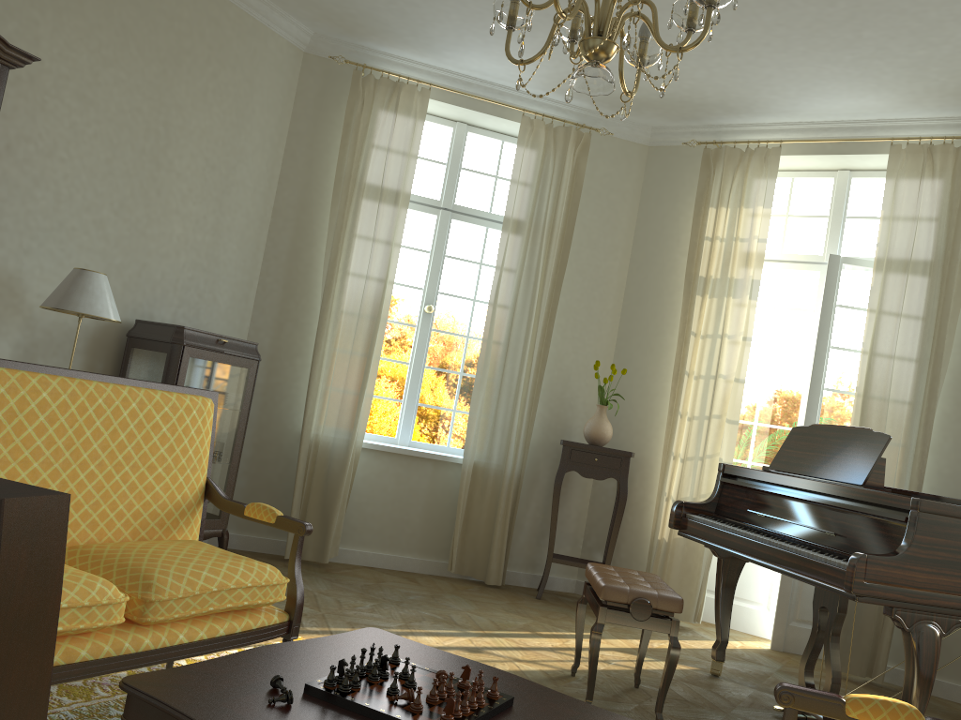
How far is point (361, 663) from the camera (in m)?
1.963
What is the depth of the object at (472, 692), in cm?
189.0
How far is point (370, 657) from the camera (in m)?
1.999
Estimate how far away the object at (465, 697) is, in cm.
185.4
